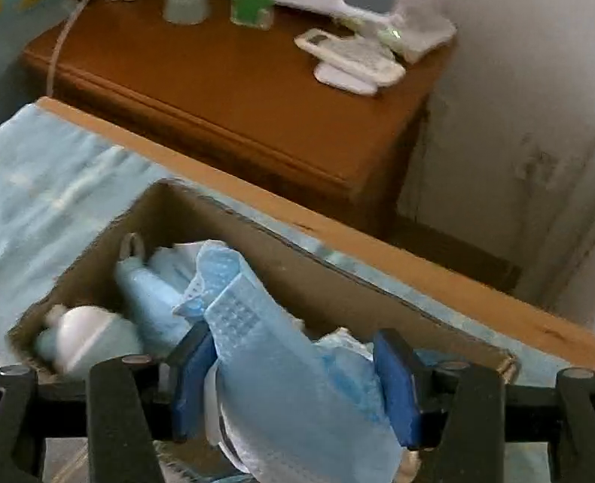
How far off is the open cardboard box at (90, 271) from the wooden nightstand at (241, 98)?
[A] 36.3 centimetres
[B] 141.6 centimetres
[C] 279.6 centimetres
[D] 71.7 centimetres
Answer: A
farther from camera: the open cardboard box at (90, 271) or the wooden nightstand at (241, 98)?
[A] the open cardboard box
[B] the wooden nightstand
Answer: B
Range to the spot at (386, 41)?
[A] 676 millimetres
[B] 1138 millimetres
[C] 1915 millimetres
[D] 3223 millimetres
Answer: A
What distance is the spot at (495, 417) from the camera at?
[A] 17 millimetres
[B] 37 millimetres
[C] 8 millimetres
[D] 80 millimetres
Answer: D
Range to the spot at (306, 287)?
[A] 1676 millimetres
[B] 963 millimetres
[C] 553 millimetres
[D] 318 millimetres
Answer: D
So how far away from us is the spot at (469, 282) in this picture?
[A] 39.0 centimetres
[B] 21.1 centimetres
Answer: A
